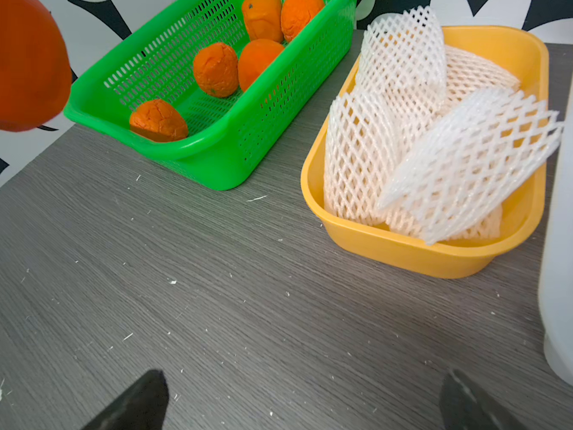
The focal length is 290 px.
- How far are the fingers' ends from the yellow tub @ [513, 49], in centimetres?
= 33.3
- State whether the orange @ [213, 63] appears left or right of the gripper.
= left
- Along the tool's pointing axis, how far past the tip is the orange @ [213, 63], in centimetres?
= 36.5
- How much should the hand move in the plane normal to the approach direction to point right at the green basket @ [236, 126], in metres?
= left 0.068; up 0.043
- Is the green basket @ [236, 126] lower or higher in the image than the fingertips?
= higher
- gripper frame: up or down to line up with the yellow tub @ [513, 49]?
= up
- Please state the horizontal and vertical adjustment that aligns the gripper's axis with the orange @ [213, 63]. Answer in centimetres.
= left 12.9; up 9.3
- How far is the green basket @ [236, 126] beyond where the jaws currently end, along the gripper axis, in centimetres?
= 20.6
